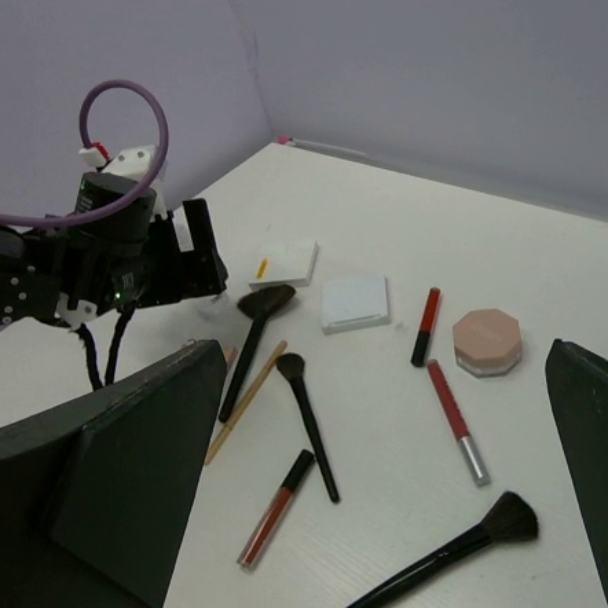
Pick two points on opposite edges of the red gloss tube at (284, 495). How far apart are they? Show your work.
Real size ≈ 10.0 cm
Opposite edges: (243, 565), (310, 453)
Size in the image = sqrt((310 - 243)^2 + (565 - 453)^2) = 131 px
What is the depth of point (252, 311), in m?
0.63
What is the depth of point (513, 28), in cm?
60.1
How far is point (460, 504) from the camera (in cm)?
42.6
